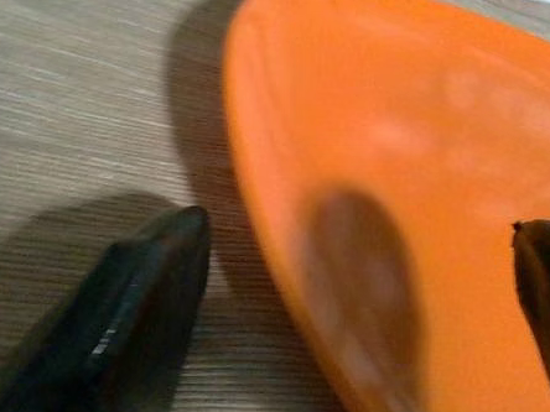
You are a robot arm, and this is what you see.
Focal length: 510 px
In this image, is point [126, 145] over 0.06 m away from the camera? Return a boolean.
True

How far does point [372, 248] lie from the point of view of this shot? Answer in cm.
Approx. 11.7 cm

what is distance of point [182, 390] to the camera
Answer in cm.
Approx. 8.9 cm

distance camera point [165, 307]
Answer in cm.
Approx. 7.6 cm

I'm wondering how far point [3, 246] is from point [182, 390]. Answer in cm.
Approx. 4.0 cm

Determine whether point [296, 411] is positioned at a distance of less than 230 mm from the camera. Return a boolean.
True

